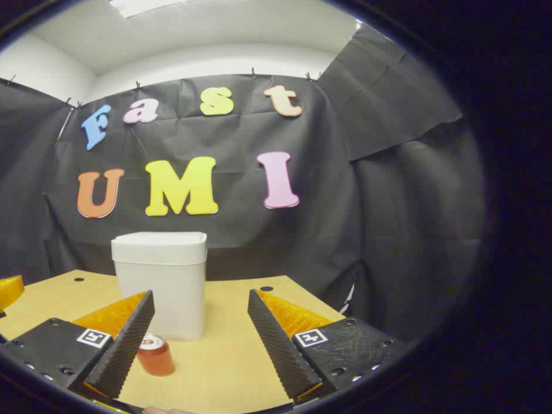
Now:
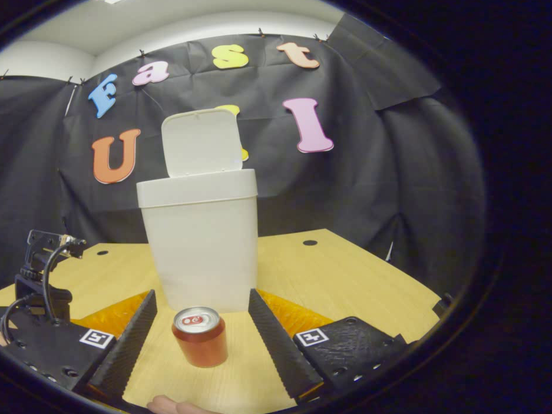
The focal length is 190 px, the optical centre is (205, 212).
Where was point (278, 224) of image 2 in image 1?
[240, 271]
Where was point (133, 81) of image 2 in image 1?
[124, 117]
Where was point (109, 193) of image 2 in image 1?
[89, 226]
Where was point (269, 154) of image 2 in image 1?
[237, 208]
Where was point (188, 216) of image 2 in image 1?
[149, 273]
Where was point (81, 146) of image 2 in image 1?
[68, 175]
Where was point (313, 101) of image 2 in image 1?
[287, 155]
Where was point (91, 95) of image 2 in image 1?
[84, 123]
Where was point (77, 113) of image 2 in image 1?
[69, 139]
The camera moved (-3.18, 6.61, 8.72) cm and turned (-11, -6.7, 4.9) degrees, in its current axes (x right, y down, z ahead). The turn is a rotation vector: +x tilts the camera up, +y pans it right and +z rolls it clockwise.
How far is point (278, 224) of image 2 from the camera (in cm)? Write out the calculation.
In image 1: (240, 271)
Lens distortion: too large to triangulate
Depth by eye ≈ 74.5 cm
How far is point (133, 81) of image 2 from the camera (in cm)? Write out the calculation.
In image 1: (124, 117)
Lens distortion: too large to triangulate
Depth by eye ≈ 77.4 cm
